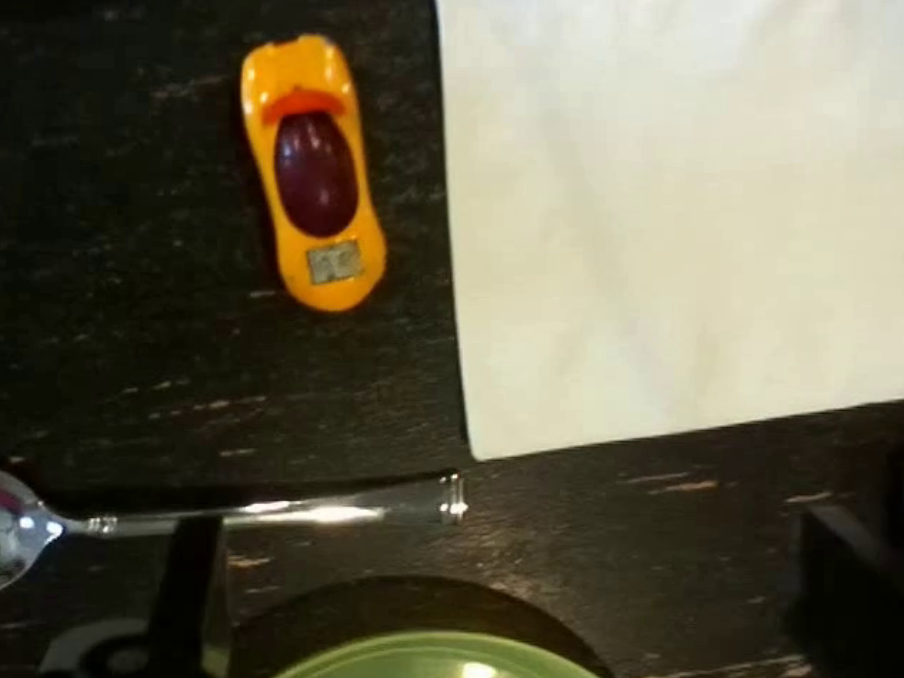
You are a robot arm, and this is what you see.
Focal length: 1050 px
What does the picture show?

A yellow-orange toy car, a shiny metal utensil, a pale cloth or paper sheet and part of a green round dish lie on a dark table.

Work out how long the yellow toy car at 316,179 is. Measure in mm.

74mm

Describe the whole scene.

A dark, worn-looking tabletop is seen from above, with a yellow-orange toy car at the upper left and a large pale sheet of cloth or paper at the upper right. A shiny metal utensil lies at the lower left, and the rim of a green round dish shows at the bottom. Dark gripper parts are visible near the lower corners.

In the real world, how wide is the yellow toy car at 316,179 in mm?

28mm

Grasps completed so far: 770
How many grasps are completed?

770 grasps

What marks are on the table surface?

The dark surface has light brownish streaks, like worn or scratched paint.

